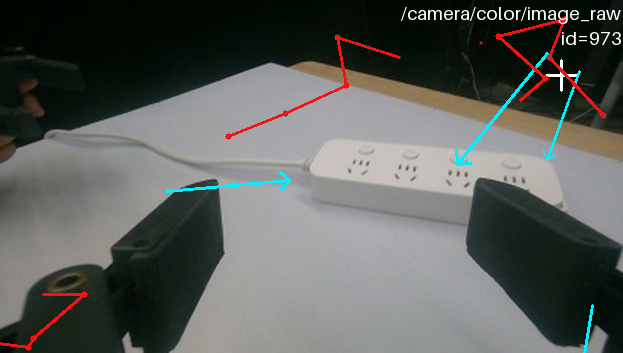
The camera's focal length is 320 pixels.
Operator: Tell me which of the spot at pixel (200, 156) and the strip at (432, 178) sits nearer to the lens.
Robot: the strip at (432, 178)
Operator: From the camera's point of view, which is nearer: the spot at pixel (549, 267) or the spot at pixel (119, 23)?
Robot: the spot at pixel (549, 267)
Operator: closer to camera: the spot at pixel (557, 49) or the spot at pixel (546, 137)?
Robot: the spot at pixel (546, 137)
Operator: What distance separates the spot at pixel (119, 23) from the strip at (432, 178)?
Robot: approx. 0.678 m
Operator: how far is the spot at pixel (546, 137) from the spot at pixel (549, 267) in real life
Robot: approx. 0.400 m
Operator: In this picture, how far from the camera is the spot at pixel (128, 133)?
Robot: approx. 0.474 m
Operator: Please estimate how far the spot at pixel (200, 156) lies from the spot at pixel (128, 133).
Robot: approx. 0.160 m
